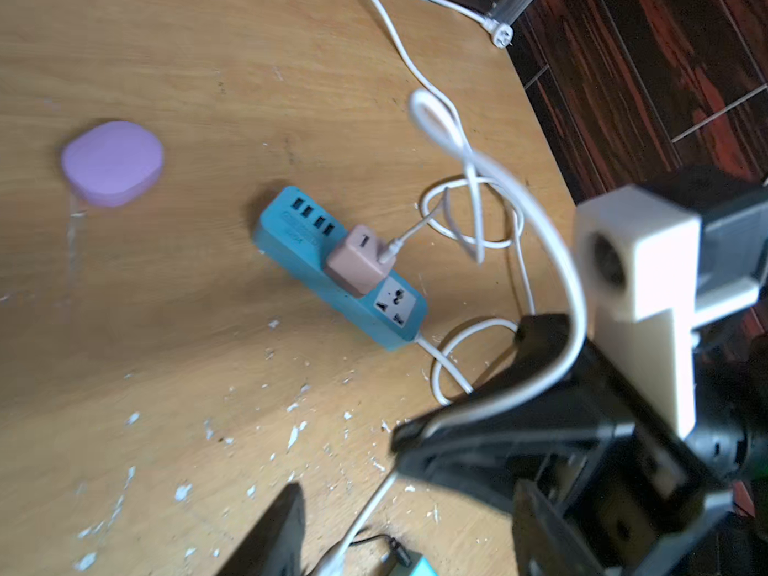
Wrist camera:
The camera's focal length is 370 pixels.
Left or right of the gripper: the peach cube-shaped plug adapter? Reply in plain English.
Left, no doubt.
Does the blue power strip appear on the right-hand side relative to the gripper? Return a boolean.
False
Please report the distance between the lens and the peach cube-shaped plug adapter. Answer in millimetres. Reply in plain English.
277 mm, roughly.
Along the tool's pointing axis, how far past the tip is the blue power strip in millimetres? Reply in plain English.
Roughly 220 mm ahead of the tips.
